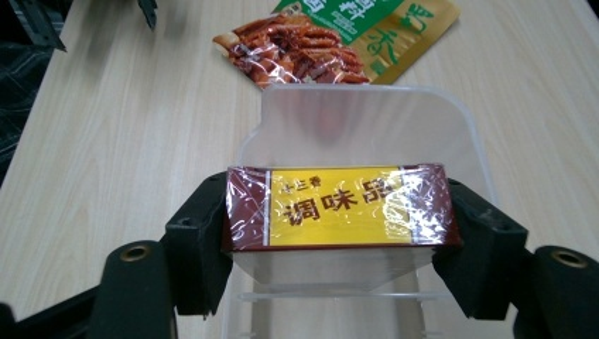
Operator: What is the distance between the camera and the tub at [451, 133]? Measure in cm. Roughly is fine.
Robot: Roughly 19 centimeters.
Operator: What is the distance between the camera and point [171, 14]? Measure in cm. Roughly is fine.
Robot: Roughly 34 centimeters.
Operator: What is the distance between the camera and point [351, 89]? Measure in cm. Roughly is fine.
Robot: Roughly 19 centimeters.
